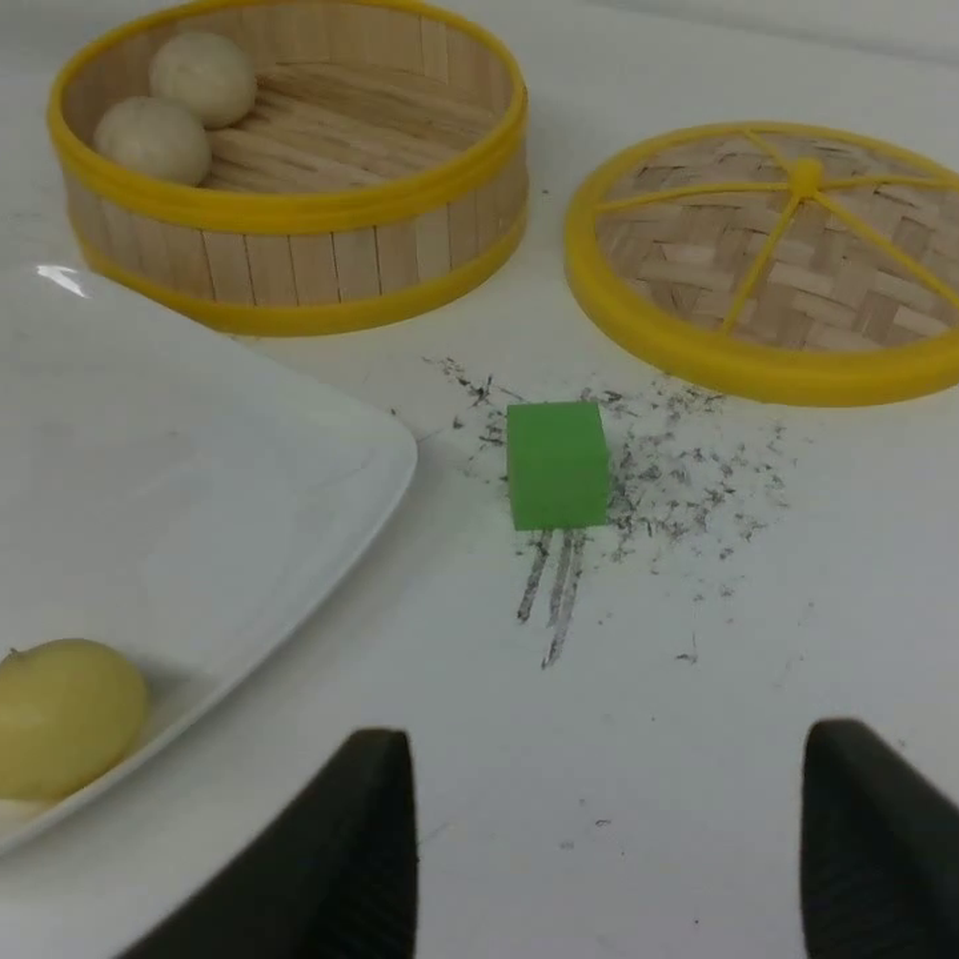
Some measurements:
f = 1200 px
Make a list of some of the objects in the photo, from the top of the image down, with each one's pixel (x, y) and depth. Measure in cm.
1. bamboo steamer basket: [376, 175], 58.2 cm
2. green block: [558, 453], 43.5 cm

